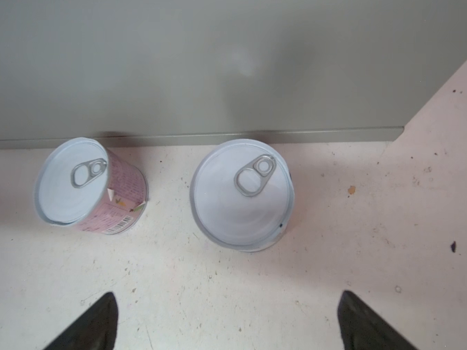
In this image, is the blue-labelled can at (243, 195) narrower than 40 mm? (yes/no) no
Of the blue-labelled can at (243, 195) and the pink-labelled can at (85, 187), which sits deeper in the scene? pink-labelled can
